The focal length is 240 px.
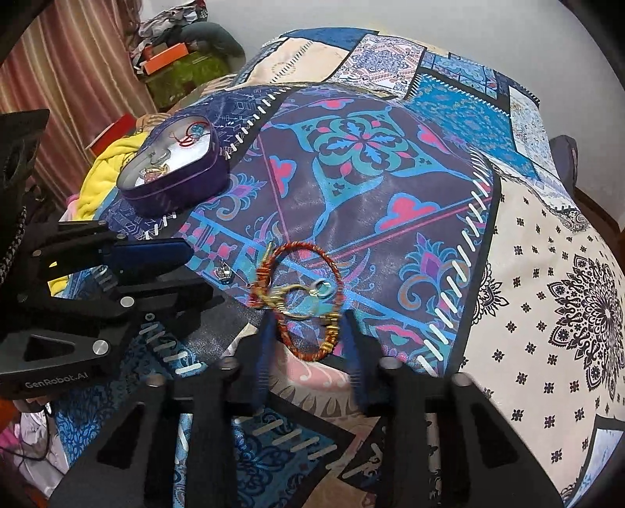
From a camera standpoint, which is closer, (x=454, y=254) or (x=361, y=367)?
(x=361, y=367)

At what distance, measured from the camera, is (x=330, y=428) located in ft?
0.293

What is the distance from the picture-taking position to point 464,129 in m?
0.282

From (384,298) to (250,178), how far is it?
0.126 meters

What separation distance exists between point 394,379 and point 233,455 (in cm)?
5.4

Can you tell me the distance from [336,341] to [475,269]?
0.303 feet

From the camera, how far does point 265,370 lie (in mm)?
83

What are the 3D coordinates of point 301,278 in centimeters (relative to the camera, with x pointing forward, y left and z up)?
(13.3, 0.2, -1.1)

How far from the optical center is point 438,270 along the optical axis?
0.122 m

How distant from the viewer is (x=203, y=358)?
0.352 ft

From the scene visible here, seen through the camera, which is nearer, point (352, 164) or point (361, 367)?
point (361, 367)

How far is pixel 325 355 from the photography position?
0.109m

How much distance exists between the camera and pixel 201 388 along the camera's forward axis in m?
0.063

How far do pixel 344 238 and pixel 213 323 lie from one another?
8.7 cm

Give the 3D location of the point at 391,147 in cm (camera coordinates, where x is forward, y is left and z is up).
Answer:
(14.9, -6.1, 7.8)

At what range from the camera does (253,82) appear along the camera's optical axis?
1.232 feet

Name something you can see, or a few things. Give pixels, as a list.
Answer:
- red-orange braided bracelet [309,301]
- striped curtain [78,70]
